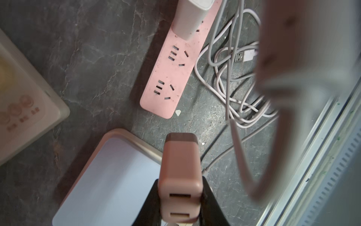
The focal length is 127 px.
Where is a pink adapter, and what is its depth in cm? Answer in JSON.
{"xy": [180, 172], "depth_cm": 7.4}
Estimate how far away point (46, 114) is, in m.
0.145
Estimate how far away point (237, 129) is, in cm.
20.9
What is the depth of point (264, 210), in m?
0.246
